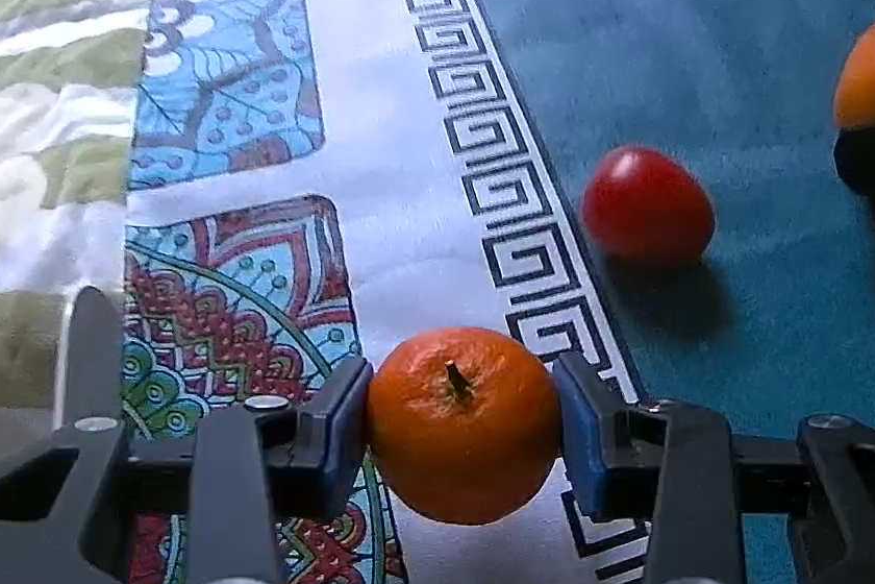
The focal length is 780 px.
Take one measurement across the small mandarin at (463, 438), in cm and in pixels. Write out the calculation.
Physical size ≈ 3.5 cm
Endpoints: (463, 327), (463, 526)
Apparent size = 526 − 327 = 199 px
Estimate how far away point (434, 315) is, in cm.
20.2
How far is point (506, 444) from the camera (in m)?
0.124
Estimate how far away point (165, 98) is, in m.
0.261
